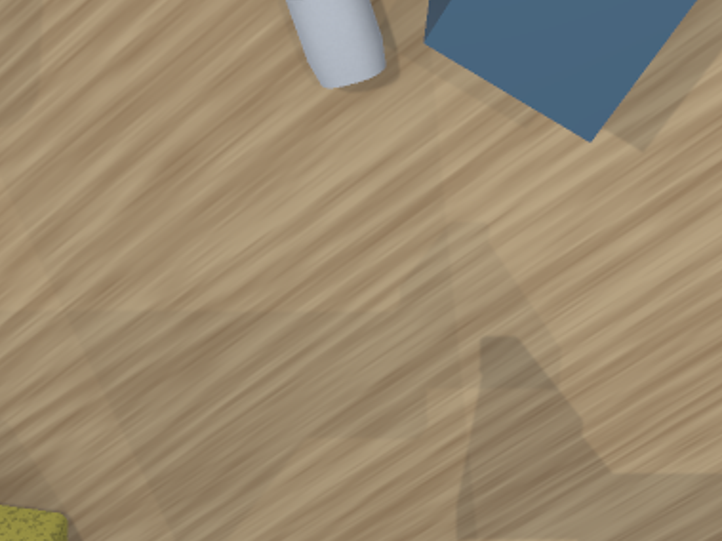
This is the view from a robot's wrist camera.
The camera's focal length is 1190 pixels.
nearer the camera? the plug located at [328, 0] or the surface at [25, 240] The plug located at [328, 0]
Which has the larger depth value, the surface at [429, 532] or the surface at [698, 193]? The surface at [429, 532]
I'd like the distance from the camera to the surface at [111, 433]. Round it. 32 cm
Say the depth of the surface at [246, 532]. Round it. 33 cm
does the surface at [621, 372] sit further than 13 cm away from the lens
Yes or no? Yes
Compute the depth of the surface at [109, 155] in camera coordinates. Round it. 28 cm
